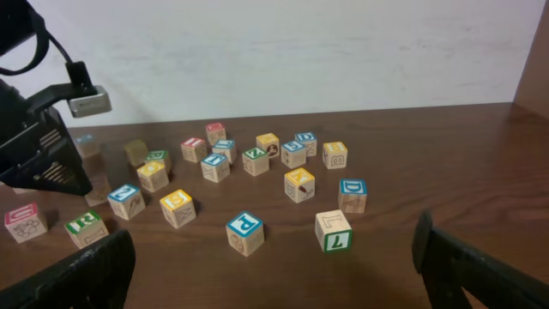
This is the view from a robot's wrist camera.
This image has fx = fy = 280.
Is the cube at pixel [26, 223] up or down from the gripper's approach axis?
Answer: Go down.
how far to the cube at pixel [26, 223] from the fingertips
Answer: Around 37.5 cm, I'd say.
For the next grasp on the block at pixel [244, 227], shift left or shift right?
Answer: The block at pixel [244, 227]? left.
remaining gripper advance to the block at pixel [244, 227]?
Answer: The block at pixel [244, 227]: 16.4 cm.
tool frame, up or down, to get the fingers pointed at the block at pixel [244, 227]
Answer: Go down.
